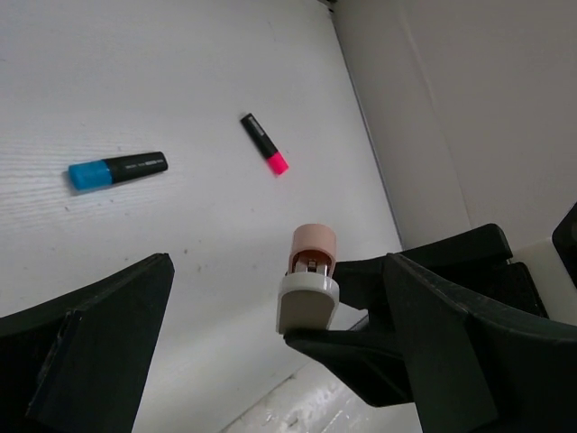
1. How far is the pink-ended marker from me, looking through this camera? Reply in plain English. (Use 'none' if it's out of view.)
54.5 centimeters from the camera.
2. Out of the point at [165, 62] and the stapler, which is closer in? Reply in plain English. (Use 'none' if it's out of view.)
Looks like the stapler.
